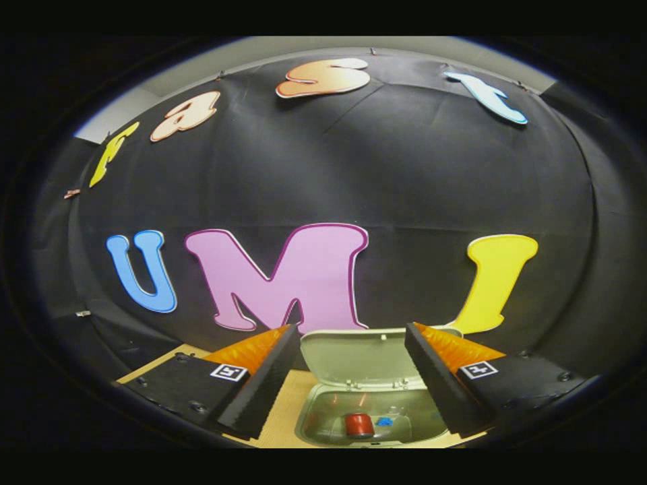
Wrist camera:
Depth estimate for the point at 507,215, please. 25.1cm
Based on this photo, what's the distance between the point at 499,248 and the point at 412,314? 22.6cm
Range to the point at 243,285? 35.6cm
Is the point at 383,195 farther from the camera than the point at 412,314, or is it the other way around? The point at 412,314
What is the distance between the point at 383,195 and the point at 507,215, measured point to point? 25.1cm
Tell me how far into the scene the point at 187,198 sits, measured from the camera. 32.0cm
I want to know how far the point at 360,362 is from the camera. 25.1cm
